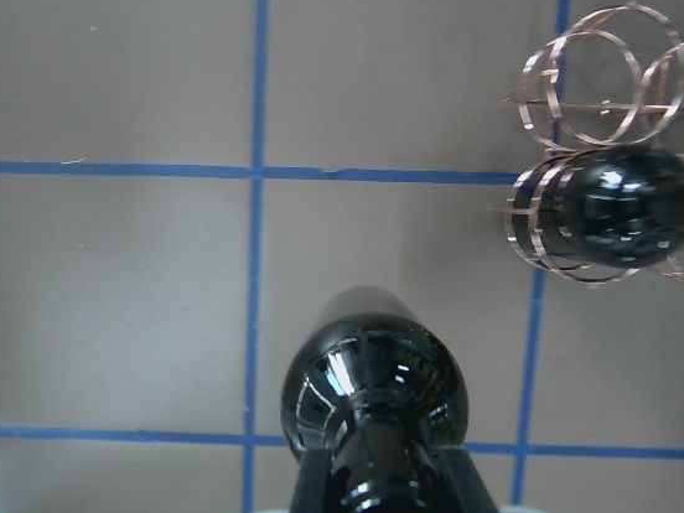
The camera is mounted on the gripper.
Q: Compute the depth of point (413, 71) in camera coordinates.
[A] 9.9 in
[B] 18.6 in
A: [B]
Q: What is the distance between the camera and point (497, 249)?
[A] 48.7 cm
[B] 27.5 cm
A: [A]
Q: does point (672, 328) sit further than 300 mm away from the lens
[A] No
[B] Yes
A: [B]
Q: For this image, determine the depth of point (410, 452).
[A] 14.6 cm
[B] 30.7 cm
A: [A]
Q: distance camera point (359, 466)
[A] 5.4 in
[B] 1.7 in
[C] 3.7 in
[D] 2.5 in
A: [A]
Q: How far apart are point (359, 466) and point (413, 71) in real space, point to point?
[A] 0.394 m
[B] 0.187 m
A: [A]
